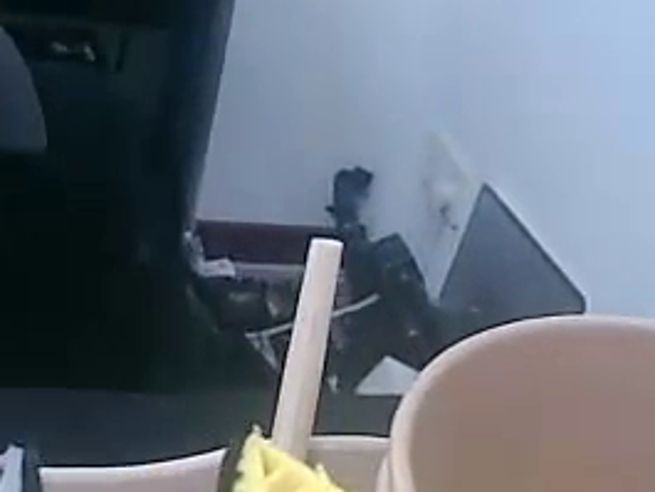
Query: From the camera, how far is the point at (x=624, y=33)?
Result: 109 centimeters.
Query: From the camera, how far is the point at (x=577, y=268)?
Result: 114 centimeters.
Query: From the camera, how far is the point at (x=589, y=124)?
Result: 113 centimeters.
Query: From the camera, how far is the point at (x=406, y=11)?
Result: 148 centimeters.
